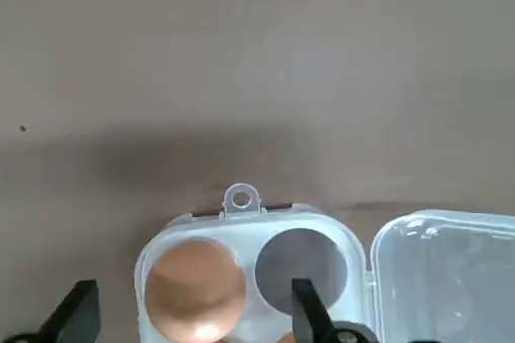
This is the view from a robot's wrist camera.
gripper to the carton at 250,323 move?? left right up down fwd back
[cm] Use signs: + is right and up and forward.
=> [2.3, -2.9, 2.3]
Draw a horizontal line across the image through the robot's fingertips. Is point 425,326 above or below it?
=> below
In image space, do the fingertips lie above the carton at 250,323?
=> yes
